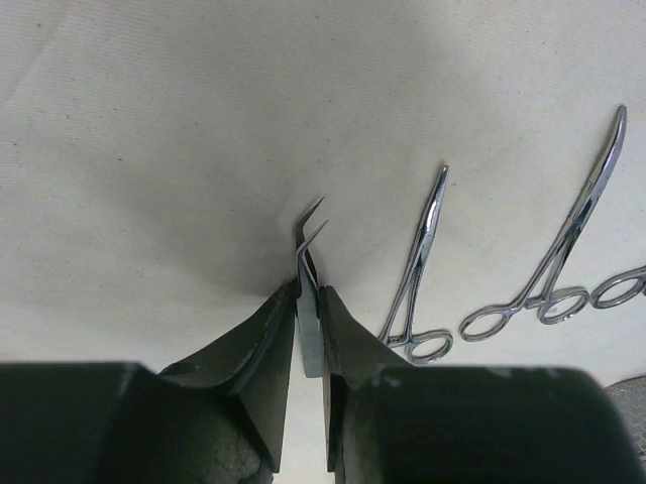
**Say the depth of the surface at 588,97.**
Around 10.9 cm.

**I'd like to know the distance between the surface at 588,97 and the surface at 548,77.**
Roughly 1.7 cm.

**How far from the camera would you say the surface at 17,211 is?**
Somewhere near 10.3 cm.

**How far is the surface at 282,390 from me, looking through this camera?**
I'd say 11.1 cm.

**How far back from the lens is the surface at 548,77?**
10.2 cm, roughly.

